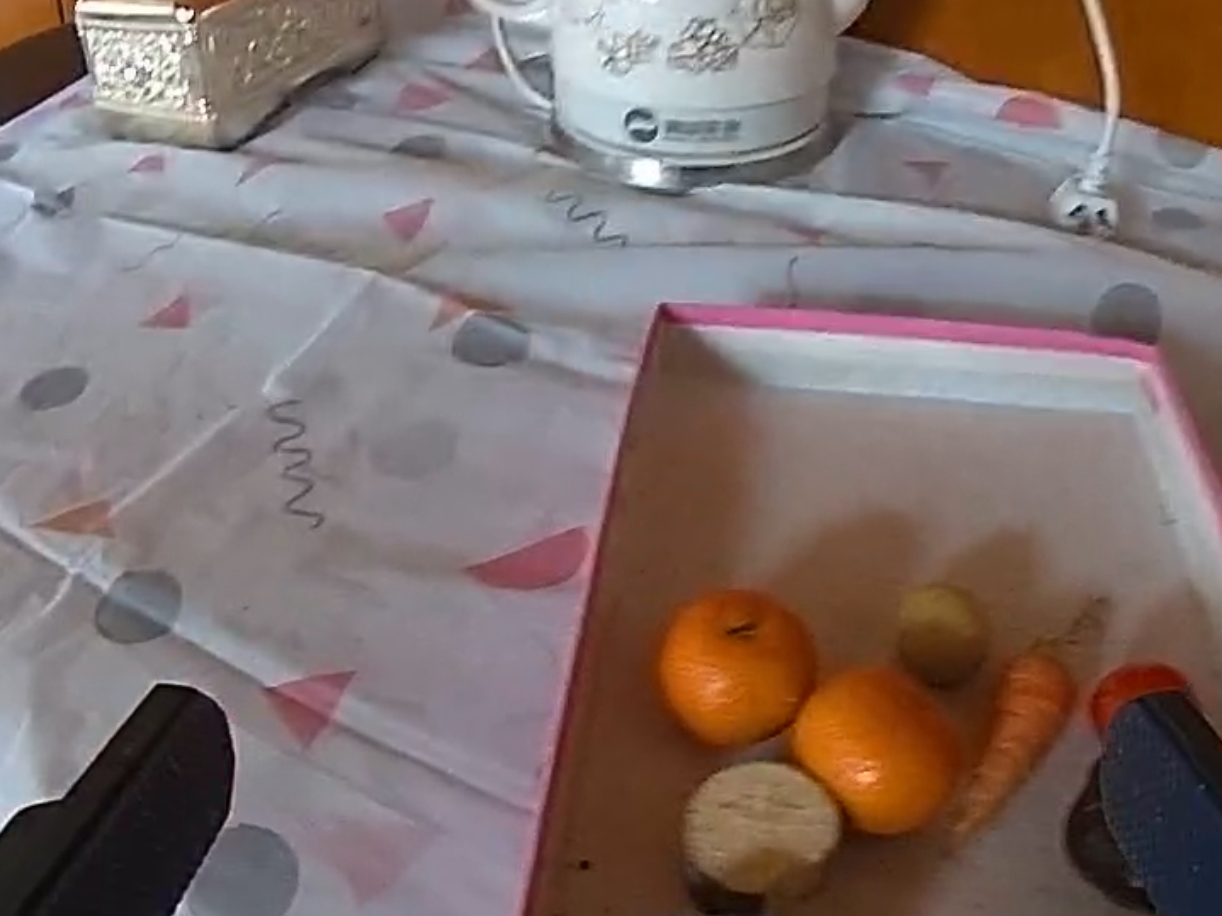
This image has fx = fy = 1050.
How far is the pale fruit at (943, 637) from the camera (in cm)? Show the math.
True size ≈ 2.8 cm
Opposite edges: (943, 583), (943, 689)
Size in pixels = 689 − 583 = 106 px
Distance = focal length × true size / size in pixels = 1050 × 2.8 / 106 = 27.7 cm
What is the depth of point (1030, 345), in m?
0.36
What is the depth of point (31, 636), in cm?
26.9
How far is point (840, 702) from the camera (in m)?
0.23
